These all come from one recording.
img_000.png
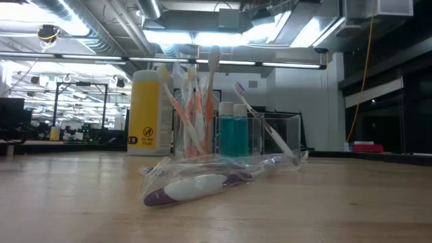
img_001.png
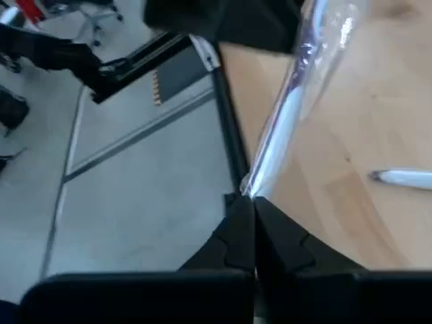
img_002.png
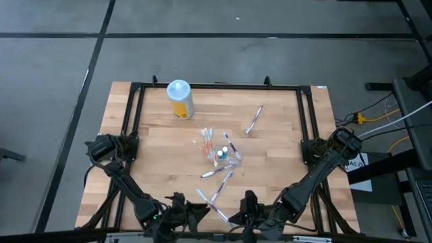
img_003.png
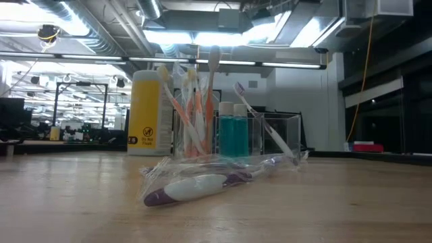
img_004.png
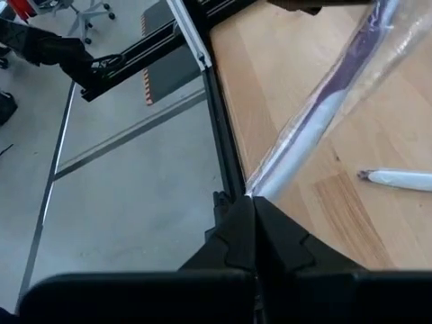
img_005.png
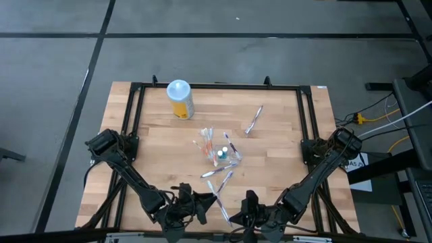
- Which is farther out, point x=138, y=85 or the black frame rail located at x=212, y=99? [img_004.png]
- point x=138, y=85
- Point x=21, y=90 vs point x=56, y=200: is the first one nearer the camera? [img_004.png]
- no
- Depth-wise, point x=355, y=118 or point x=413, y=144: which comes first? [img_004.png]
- point x=413, y=144
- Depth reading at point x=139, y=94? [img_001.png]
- approximately 2.27 meters
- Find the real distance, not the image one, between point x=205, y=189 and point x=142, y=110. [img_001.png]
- approximately 0.96 meters
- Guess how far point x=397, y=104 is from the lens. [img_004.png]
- approximately 0.28 meters
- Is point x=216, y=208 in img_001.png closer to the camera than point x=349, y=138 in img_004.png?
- no
